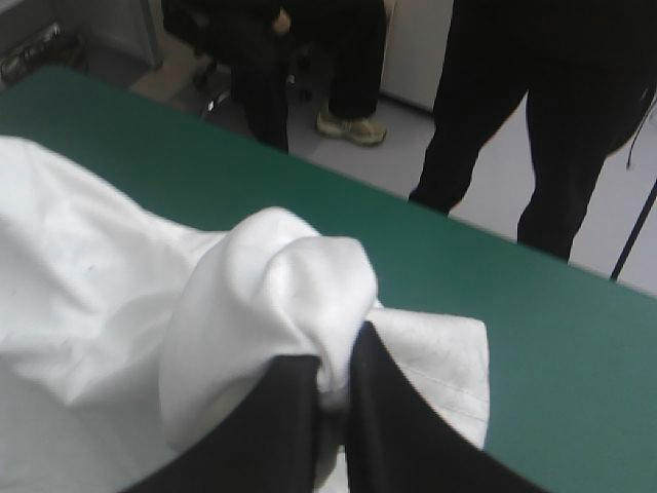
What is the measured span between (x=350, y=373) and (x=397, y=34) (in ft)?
5.772

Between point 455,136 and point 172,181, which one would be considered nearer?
point 172,181

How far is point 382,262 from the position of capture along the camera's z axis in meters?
0.642

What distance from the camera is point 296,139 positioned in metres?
1.763

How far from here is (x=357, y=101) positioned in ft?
5.412

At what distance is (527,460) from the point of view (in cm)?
51.3

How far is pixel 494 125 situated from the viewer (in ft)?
3.791

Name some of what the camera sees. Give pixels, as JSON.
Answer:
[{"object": "T-shirt", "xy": [299, 294]}]

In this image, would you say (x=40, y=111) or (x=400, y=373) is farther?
(x=40, y=111)

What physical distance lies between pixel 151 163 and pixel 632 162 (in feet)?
5.368

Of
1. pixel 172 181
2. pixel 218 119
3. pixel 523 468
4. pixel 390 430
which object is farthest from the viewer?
pixel 218 119

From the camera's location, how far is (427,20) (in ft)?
5.357

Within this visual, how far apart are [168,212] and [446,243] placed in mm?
368

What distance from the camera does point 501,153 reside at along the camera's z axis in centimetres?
175.9

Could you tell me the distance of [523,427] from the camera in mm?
532

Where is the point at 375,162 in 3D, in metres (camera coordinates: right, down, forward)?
(0.160, -0.202, 1.703)

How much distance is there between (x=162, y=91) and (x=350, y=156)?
2.346 feet

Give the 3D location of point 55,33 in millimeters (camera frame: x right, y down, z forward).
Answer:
(-903, -630, 1702)
